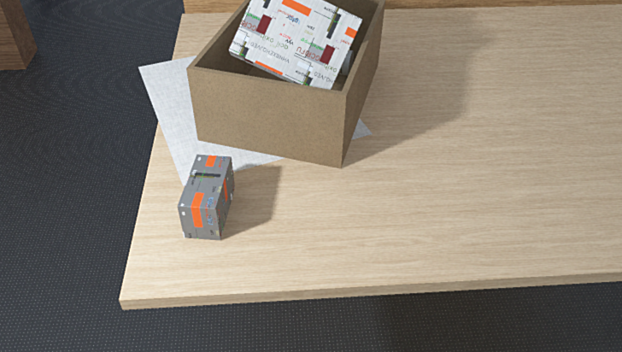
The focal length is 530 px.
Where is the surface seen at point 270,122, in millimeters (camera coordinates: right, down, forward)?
(-76, -101, 999)

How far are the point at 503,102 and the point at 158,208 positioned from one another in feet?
2.576

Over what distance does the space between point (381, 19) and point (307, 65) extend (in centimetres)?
27.7

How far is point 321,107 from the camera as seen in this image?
3.093ft

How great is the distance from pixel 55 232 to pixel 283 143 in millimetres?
1179

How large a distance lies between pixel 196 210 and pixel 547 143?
2.370 feet

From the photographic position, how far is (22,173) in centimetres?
204.5

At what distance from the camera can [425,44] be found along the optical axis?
1.388 meters

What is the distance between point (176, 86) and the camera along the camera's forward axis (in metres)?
1.226

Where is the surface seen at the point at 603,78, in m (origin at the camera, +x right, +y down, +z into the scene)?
(0.707, -0.237, 1.283)

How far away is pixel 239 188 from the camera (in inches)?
38.80

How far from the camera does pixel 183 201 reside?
85.1 centimetres

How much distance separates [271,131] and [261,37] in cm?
18.0

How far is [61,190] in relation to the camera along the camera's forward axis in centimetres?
197.7

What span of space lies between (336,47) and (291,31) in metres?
0.091

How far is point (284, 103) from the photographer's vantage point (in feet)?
3.150

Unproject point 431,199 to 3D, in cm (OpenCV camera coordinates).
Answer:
(21.9, 4.3, 97.2)

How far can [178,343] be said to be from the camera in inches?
60.41
